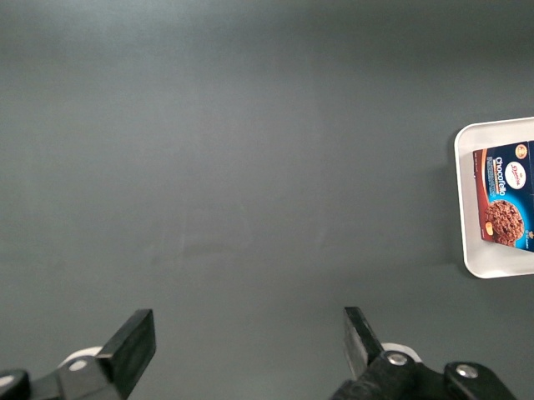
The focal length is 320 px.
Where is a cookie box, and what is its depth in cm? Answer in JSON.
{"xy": [492, 150], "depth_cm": 48.4}
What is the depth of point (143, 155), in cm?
55.1
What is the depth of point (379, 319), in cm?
55.4
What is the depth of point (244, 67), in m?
0.538
